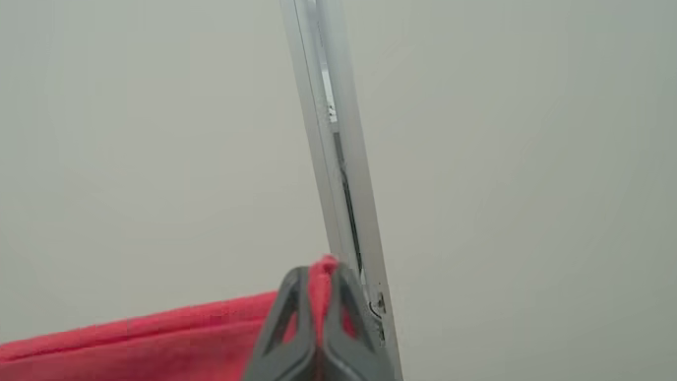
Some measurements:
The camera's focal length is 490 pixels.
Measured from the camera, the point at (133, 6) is 696 mm away.
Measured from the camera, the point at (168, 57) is 700 mm away.
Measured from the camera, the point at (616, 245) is 642 mm away.
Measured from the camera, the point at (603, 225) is 643 mm away.
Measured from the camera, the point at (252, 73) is 692 mm away.
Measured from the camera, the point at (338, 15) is 670 mm away.
